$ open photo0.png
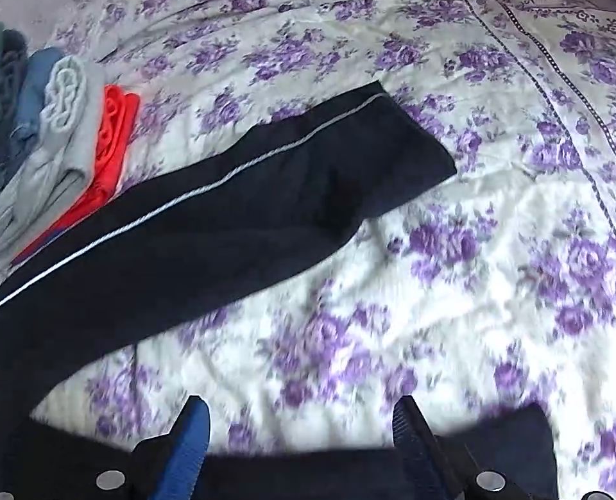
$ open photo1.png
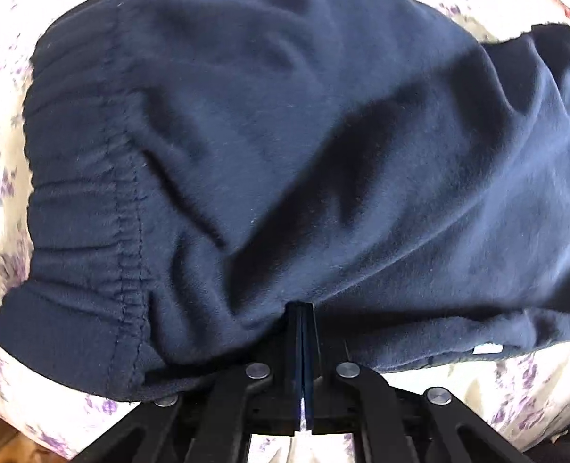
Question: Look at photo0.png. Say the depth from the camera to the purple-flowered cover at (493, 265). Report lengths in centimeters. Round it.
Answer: approximately 21 cm

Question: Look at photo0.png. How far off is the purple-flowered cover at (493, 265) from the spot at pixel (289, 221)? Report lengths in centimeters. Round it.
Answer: approximately 13 cm

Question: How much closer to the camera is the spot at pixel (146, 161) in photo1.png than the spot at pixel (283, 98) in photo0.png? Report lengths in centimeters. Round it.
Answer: 25 cm

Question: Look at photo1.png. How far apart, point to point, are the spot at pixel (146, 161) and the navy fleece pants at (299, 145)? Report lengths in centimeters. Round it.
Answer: approximately 5 cm

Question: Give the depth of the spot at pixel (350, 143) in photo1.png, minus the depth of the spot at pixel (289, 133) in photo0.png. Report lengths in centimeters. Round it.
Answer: -19 cm

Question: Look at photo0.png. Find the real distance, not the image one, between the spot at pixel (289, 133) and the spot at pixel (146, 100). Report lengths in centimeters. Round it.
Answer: approximately 23 cm

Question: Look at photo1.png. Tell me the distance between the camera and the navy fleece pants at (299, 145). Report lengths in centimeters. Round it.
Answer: approximately 10 cm

